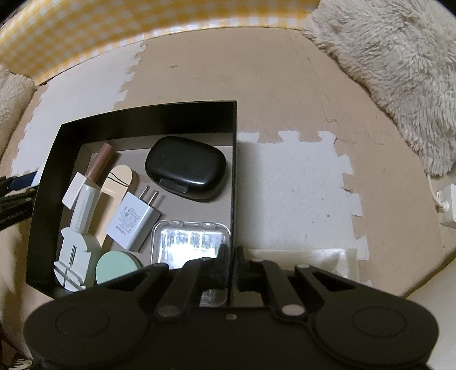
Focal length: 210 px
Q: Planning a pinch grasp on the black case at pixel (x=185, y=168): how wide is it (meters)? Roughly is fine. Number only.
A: 0.05
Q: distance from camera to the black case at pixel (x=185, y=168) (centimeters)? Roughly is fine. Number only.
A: 18
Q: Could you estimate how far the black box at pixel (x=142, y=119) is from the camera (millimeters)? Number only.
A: 181
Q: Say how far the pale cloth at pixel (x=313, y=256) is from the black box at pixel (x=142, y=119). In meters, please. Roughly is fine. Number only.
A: 0.21
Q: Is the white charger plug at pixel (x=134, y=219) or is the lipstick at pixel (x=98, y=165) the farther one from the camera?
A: lipstick
